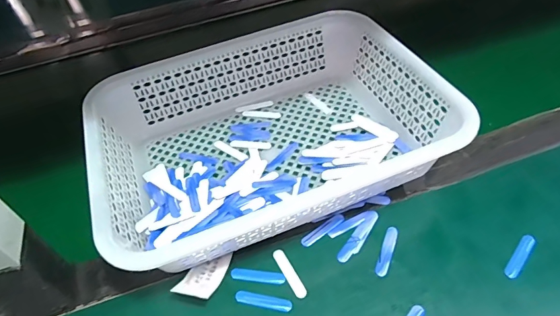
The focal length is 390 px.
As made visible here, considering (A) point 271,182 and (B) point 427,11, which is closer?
(A) point 271,182

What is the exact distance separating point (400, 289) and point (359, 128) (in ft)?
0.651

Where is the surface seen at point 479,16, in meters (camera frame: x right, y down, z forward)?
(0.664, -0.471, 1.303)

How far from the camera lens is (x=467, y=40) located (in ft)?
4.433

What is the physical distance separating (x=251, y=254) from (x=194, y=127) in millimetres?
201

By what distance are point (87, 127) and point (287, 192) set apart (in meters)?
0.221

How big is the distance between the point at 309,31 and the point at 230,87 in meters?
0.128

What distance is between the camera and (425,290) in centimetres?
35.0

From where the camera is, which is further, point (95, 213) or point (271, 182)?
point (271, 182)

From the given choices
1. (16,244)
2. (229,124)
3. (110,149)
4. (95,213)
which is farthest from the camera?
(229,124)

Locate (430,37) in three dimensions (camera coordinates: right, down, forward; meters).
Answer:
(0.535, -0.429, 1.390)

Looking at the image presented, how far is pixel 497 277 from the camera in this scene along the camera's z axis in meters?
0.355

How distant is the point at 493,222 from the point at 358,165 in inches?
5.63

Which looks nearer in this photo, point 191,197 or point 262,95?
point 191,197

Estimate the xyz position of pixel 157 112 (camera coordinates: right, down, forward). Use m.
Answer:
(-0.156, -0.058, 0.489)

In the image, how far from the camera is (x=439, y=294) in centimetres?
34.7

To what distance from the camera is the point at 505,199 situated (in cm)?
40.3

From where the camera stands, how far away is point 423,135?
43.0cm

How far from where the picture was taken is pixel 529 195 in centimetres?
40.3

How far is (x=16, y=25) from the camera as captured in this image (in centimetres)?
128.9

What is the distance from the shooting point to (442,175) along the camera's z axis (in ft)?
1.396

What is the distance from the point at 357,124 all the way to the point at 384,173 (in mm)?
103

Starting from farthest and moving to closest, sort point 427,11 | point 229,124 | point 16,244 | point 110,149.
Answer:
point 427,11, point 229,124, point 110,149, point 16,244
